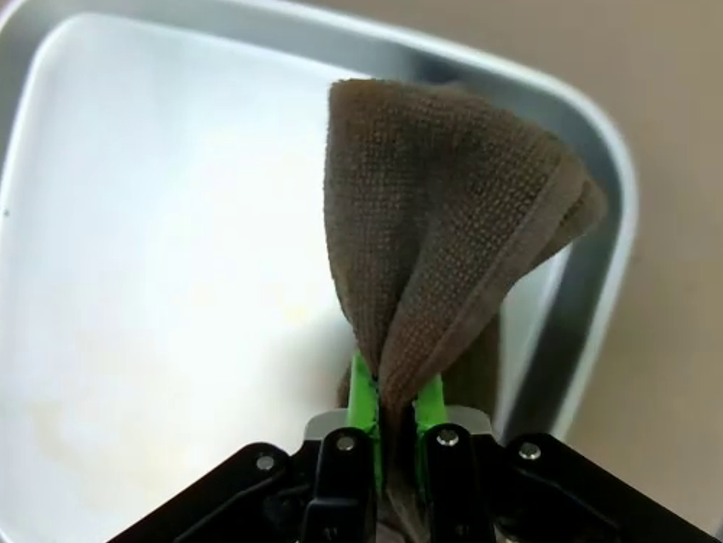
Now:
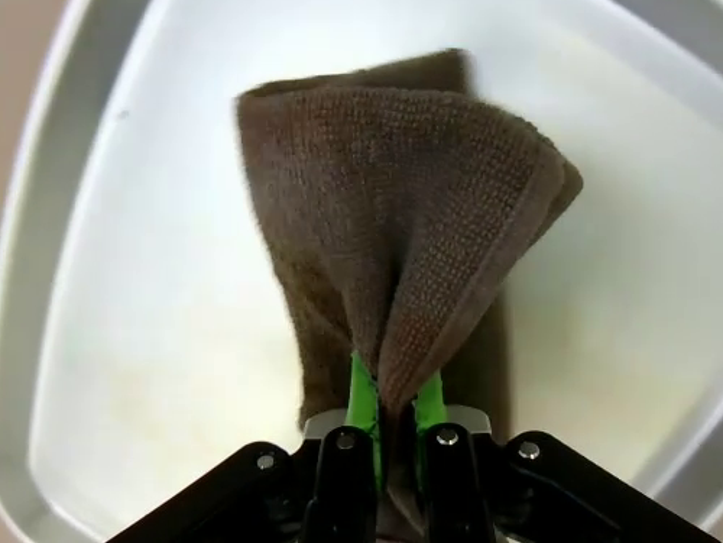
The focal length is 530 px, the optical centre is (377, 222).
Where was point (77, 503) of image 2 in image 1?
[24, 535]
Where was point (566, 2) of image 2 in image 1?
[278, 71]
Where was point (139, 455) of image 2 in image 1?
[58, 479]
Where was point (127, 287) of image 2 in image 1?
[27, 339]
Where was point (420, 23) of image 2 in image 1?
[181, 112]
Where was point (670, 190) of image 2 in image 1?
hidden
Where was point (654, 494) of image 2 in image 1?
hidden
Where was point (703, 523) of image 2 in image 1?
hidden
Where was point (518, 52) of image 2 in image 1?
[249, 117]
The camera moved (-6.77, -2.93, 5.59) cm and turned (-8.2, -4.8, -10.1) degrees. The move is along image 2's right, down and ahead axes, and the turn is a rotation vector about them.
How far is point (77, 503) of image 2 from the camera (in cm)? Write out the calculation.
Match in image 1: (24, 535)
Lens distortion: too large to triangulate
Estimated depth ≈ 22.0 cm
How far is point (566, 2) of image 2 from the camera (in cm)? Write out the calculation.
Match in image 1: (278, 71)
Lens distortion: too large to triangulate
Estimated depth ≈ 14.7 cm
